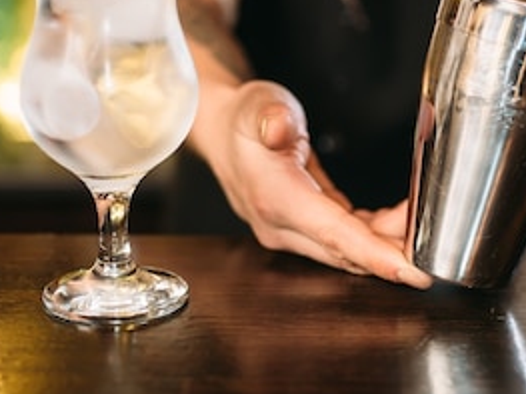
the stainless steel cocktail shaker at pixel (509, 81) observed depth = 89.9 centimetres
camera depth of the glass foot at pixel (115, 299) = 93.8 centimetres
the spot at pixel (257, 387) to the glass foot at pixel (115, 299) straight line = 13.0 centimetres
